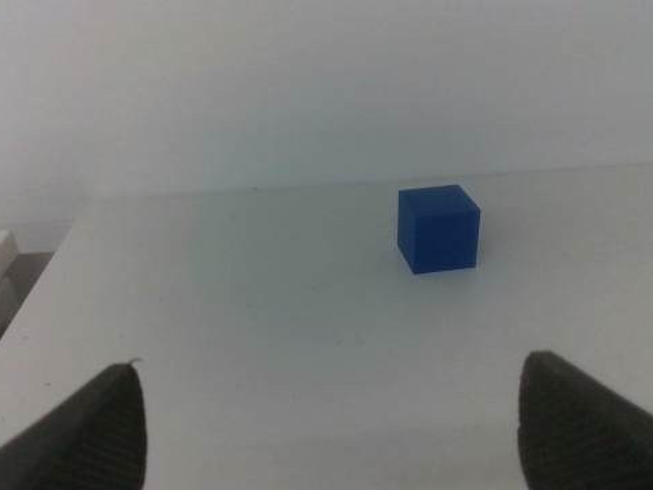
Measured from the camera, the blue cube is 0.454 metres away.
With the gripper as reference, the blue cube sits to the right.
